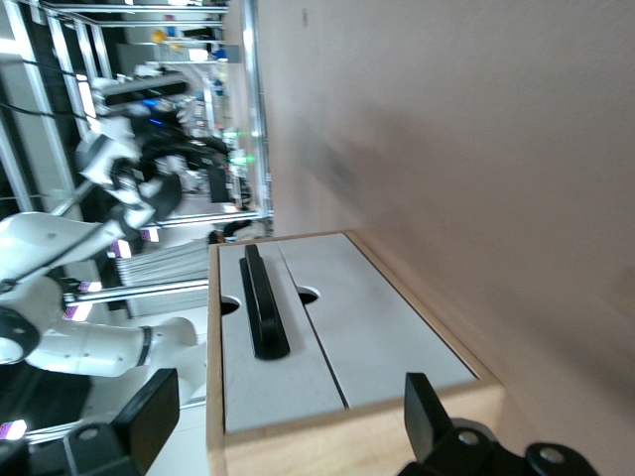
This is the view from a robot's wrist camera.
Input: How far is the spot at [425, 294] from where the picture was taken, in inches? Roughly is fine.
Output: Around 14 in.
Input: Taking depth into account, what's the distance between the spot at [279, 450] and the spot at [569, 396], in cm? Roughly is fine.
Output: Around 17 cm.
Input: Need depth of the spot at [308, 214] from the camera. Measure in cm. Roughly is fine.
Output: Around 88 cm.
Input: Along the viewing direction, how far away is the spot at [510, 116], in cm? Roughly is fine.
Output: Around 23 cm.
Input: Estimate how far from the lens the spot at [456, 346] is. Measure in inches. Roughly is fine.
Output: Around 12 in.
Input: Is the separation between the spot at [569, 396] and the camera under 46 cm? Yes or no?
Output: Yes.
